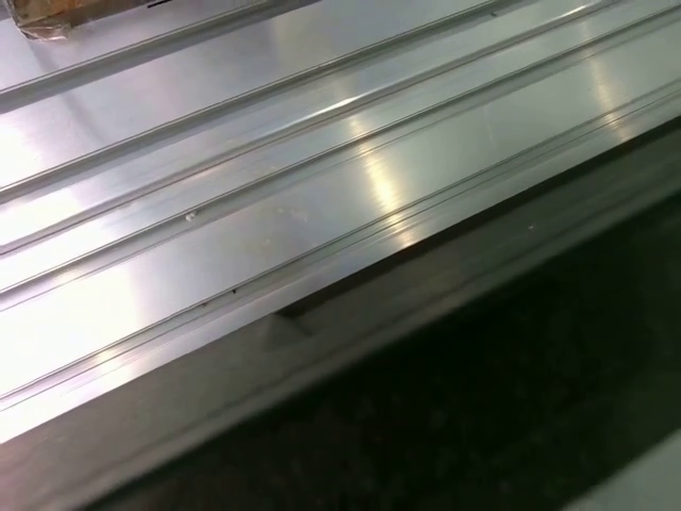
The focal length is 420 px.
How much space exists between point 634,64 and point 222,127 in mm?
227

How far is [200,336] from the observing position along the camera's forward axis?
189 millimetres

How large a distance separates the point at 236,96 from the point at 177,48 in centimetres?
3.4

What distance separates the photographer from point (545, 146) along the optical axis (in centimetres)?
22.1

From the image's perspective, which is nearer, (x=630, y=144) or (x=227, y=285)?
(x=227, y=285)

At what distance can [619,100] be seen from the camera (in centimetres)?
22.9

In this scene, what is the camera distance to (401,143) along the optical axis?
0.687 feet

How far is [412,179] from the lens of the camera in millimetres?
209

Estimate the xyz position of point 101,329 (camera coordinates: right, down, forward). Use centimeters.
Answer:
(-10.5, 3.0, 18.3)

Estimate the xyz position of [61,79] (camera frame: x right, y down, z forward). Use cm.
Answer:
(-12.3, -8.0, 18.3)

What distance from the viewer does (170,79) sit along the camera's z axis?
19.1cm

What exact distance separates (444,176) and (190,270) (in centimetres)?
13.1

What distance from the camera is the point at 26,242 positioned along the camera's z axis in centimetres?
17.9

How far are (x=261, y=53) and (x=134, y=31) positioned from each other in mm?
57

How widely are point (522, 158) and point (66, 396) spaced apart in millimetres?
244

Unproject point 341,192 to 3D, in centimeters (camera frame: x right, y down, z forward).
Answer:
(0.0, -3.3, 20.3)

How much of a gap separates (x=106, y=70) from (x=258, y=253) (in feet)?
0.347

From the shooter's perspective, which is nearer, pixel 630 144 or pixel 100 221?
pixel 100 221

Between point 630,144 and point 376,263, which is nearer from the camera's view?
point 376,263

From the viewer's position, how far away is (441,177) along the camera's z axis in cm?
21.1

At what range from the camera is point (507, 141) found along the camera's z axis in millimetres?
218
